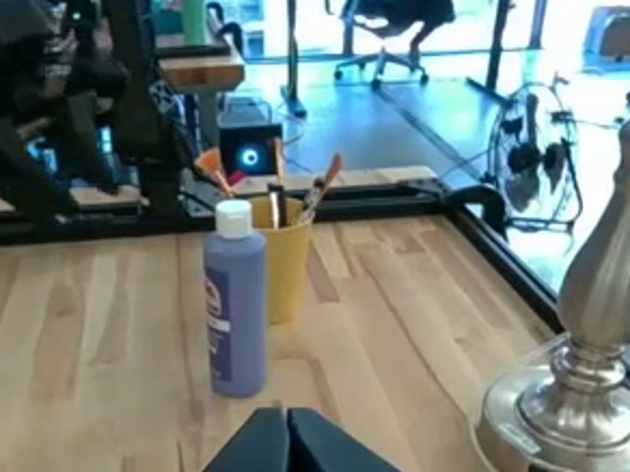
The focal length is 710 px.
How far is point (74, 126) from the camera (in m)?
0.497
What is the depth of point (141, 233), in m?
0.891
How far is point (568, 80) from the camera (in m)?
3.935
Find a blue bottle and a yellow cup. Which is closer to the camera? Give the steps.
Blue bottle: at (238, 246), depth ≈ 52.7 cm
Yellow cup: at (290, 240), depth ≈ 64.1 cm
Depths: 52.7 < 64.1
Answer: blue bottle
